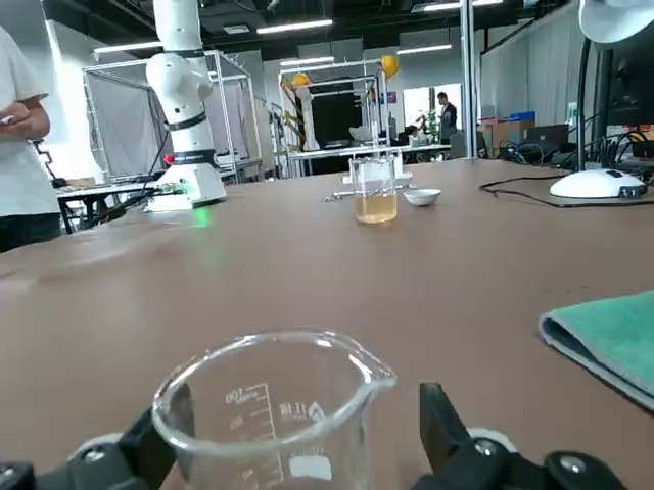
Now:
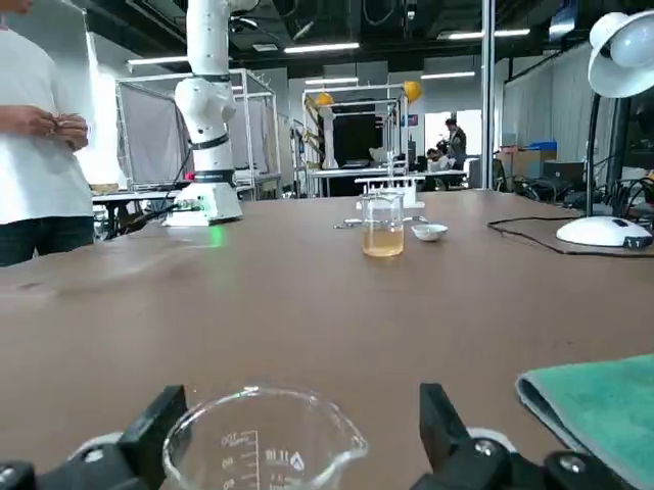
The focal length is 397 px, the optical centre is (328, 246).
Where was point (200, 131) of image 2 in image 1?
[177, 110]
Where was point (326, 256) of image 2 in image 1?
[318, 227]
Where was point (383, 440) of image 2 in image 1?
[405, 392]
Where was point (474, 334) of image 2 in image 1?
[483, 285]
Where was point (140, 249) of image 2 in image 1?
[122, 234]
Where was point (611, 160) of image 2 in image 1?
[595, 119]
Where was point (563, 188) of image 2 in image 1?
[549, 150]
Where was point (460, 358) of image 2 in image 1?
[473, 308]
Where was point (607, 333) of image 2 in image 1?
[620, 274]
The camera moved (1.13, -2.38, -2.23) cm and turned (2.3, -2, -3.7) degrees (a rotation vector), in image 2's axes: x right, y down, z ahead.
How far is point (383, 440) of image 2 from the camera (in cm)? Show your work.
Match in image 1: (405, 392)
Lens distortion: small
Without the rotation = (405, 392) rotated by (-2.3, 2, 3.7) degrees = (410, 417)
Shift in x = 410 − 383 = 27 px
Pixels from centre = 410 − 328 = 82 px
Depth = (focal length × move right − pixels from centre × move ahead) / shift = (397 × 1.13 − 82 × (-2.23)) / 27 = (448.61 − (-182.86)) / 27 = 631.47 / 27 = 23.4 cm
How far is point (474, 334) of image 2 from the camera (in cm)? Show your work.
Match in image 1: (483, 285)
Lens distortion: small
Without the rotation = (483, 285) rotated by (-2.3, 2, 3.7) degrees = (497, 312)
Shift in x = 497 − 474 = 23 px
Pixels from centre = 497 − 328 = 169 px
Depth = (focal length × move right − pixels from centre × move ahead) / shift = (397 × 1.13 − 169 × (-2.23)) / 23 = (448.61 − (-376.87)) / 23 = 825.48 / 23 = 35.9 cm
